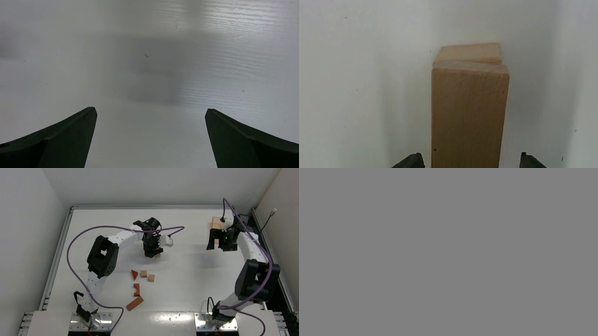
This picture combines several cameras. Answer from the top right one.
Operator: Tell the distance of the fingers tips to the long tan block seen at (470, 147).
(A) 131 millimetres (B) 60 millimetres (C) 27 millimetres (D) 13 millimetres
Robot: (C) 27 millimetres
